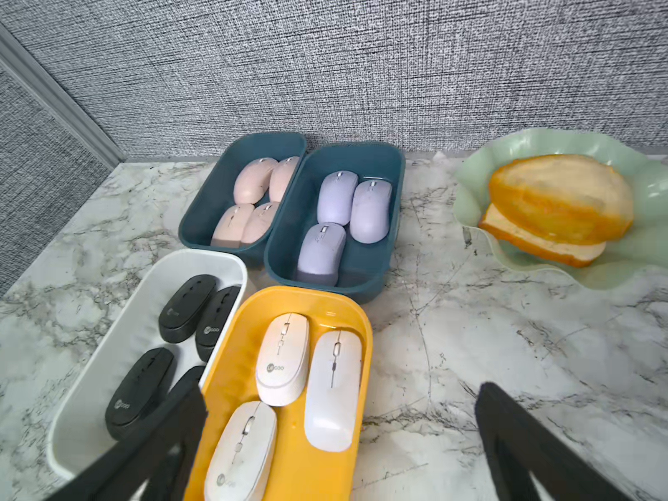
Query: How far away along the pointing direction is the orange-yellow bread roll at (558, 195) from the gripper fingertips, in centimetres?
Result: 23.0 centimetres
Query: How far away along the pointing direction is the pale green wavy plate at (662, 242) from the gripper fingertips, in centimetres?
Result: 19.2 centimetres
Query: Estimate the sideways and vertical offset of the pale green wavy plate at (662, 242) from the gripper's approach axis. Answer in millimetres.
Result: 318 millimetres to the right, 36 millimetres down
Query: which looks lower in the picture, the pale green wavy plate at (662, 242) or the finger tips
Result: The finger tips
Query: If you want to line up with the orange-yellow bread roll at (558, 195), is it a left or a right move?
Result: Right
